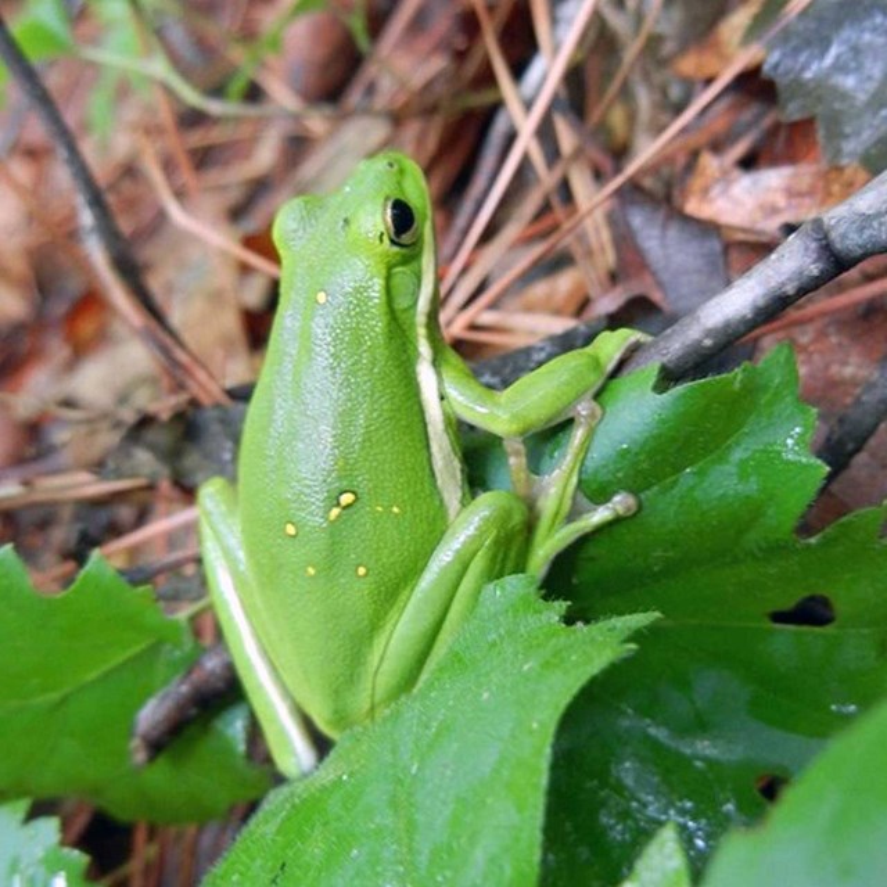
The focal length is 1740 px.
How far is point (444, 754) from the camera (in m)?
0.115
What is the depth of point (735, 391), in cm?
12.7
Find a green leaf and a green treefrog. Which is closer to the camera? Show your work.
Green leaf: pixel (442, 764), depth ≈ 11.4 cm
Green treefrog: pixel (376, 469), depth ≈ 14.7 cm
Compare the depths: 11.4 < 14.7
Closer to the camera: green leaf
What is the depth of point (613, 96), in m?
0.183
